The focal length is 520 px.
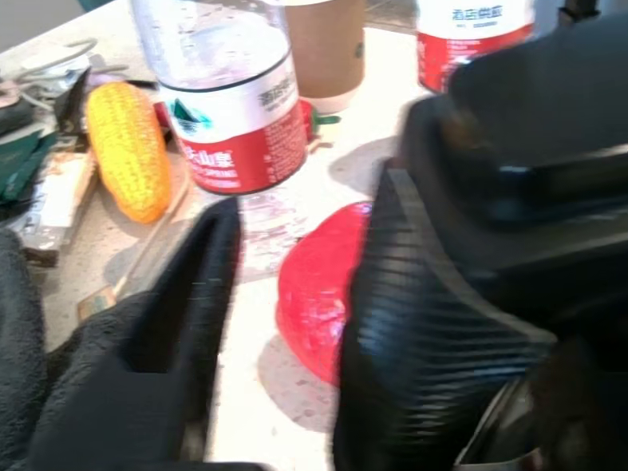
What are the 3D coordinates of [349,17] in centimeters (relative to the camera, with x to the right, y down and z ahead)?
(2.6, -15.7, 37.7)

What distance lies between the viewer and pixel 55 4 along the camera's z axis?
167.8cm

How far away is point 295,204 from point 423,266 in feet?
0.75

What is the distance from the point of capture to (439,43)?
0.909ft

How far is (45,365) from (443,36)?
0.26 metres

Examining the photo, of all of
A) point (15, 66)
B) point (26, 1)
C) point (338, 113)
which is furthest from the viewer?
point (26, 1)

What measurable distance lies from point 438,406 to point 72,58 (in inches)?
20.84

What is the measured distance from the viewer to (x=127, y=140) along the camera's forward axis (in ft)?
1.17

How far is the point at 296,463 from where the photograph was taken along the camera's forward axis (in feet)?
0.71

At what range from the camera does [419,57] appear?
30.0cm

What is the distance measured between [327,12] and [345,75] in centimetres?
5.5

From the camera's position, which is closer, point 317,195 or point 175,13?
point 175,13

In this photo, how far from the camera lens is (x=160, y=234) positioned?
0.34 meters

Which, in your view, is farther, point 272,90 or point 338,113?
point 338,113

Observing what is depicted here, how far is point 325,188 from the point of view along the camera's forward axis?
35.3 centimetres

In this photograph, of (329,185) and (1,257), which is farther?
(329,185)

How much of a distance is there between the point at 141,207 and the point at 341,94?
18.1cm

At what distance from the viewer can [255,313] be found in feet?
0.91

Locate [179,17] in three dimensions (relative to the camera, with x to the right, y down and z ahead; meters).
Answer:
(-0.054, -0.087, 0.211)

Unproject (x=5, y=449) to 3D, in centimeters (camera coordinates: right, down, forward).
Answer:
(-11.7, 8.1, 19.7)

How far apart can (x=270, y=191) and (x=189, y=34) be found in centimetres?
8.3

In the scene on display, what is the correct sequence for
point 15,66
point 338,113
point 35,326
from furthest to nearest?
point 15,66, point 338,113, point 35,326

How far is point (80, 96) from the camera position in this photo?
0.44 meters
